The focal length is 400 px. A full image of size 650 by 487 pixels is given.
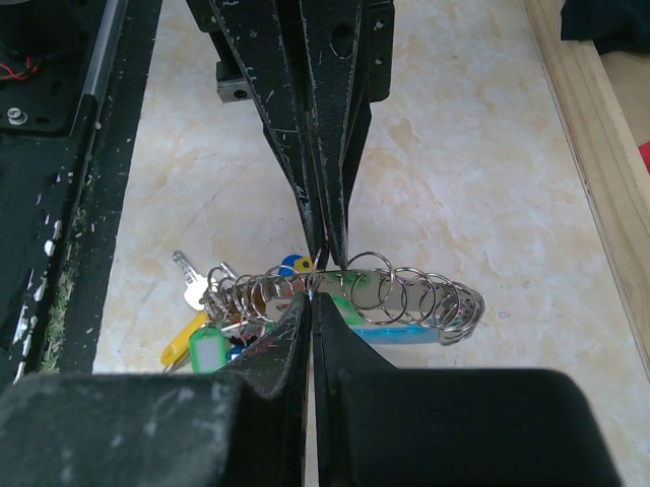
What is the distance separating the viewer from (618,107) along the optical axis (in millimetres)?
371

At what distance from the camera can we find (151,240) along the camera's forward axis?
1.008 ft

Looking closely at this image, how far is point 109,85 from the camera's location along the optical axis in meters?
0.373

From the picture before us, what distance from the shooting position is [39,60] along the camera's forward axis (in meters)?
0.335

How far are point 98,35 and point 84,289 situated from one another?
0.248 m

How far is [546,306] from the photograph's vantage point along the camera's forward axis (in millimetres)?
338

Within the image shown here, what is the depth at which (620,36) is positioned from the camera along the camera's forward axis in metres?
0.403

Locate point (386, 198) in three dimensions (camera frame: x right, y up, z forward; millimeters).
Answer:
(55, 43, 355)

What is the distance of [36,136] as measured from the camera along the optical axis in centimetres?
32.1

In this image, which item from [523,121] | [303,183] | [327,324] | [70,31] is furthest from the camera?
[523,121]

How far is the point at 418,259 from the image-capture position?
0.337 metres

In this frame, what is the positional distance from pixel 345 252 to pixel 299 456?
9.9cm

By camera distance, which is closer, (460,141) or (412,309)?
(412,309)

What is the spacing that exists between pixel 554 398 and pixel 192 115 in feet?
1.239

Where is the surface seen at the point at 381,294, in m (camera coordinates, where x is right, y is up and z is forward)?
(0.022, -0.019, 0.159)

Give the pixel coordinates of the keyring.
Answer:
[416,304]

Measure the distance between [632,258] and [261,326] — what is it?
0.333 metres
